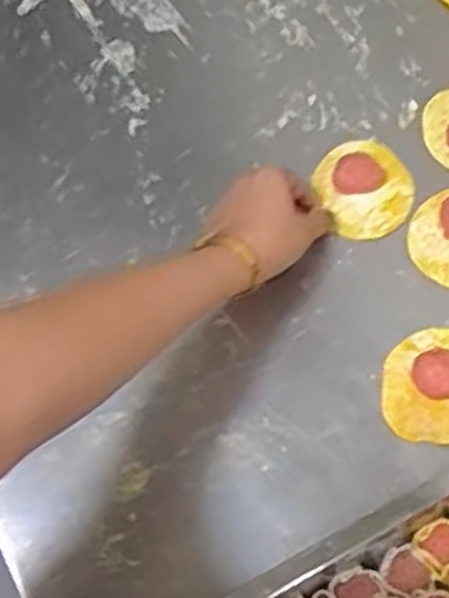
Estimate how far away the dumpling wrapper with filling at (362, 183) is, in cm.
65.2
